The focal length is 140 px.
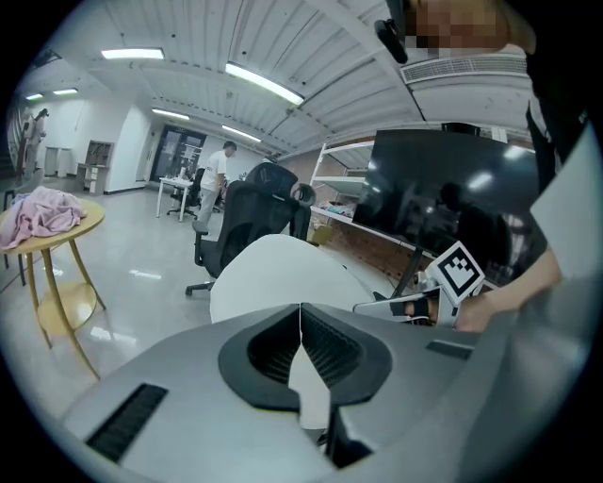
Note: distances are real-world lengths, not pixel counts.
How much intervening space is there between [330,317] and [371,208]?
0.911 metres

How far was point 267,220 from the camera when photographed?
0.894 metres

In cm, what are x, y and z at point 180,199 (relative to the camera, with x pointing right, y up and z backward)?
(-238.5, 77.9, -230.1)

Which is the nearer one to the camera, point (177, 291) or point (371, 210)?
point (371, 210)

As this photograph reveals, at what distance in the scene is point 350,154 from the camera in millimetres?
1643

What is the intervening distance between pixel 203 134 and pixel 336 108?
448.6cm

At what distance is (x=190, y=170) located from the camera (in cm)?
301.0

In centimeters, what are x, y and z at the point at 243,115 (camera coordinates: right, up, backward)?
(-149.1, 325.9, -292.7)

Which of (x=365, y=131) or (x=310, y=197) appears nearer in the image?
(x=310, y=197)

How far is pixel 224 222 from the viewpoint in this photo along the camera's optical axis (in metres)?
0.721

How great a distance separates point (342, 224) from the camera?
222.0cm

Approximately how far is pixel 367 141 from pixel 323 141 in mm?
1246

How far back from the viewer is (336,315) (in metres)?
0.084

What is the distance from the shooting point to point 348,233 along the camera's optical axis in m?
2.105

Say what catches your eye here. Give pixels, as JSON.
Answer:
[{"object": "cushion", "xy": [273, 274]}]

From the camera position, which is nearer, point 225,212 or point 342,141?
point 225,212

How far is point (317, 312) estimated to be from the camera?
0.089m

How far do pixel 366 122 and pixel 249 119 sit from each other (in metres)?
3.031
